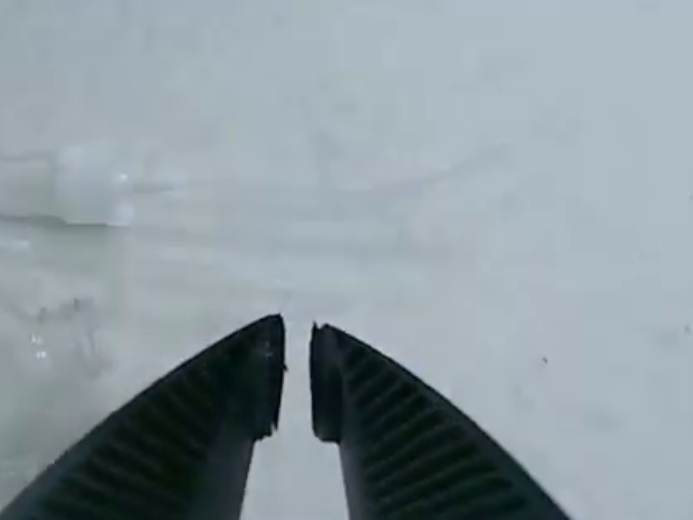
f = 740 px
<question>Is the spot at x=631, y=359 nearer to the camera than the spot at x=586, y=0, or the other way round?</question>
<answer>The spot at x=631, y=359</answer>
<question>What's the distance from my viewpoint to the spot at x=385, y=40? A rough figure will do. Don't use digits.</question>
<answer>Twenty-five centimetres</answer>
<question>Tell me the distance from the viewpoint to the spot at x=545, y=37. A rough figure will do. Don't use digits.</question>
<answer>Twenty-six centimetres</answer>
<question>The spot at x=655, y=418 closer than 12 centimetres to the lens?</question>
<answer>No</answer>
